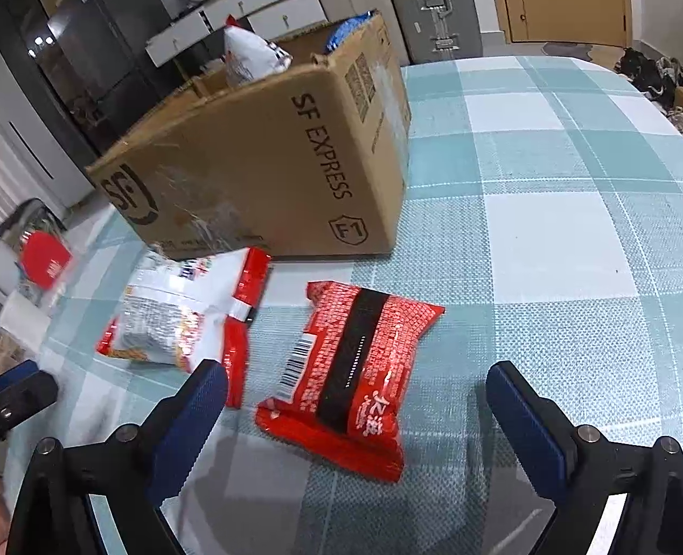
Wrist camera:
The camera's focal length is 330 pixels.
**Question:** At which pixel can you see a red-and-white bag, and how far away, in m?
**Answer:** <180, 317>, 0.150 meters

